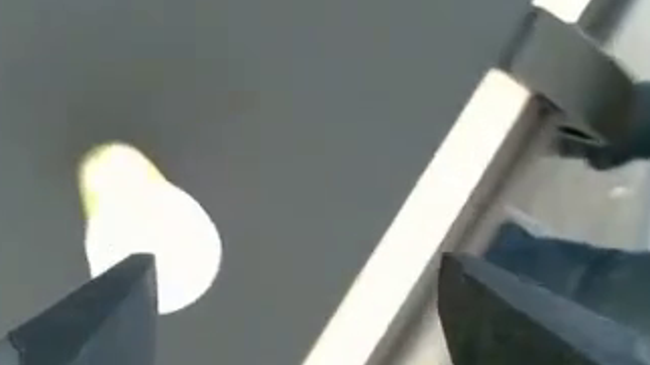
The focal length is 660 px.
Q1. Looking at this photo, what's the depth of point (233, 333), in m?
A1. 0.223 m

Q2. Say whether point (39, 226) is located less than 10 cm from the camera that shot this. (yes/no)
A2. no

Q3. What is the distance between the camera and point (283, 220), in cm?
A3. 22.1 cm

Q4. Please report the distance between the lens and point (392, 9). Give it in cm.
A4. 22.0 cm

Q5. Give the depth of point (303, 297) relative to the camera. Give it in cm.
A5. 23.3 cm

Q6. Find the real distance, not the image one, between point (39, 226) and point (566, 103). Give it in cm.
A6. 19.1 cm

